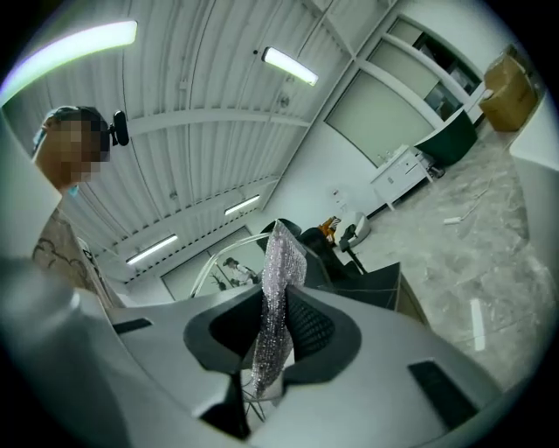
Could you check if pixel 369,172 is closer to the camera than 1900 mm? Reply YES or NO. NO.
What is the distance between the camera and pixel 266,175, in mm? 4079 mm.
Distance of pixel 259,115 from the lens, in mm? 1793 mm.
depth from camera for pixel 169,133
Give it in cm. 120.5 cm.
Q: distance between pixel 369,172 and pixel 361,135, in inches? 35.3 in.
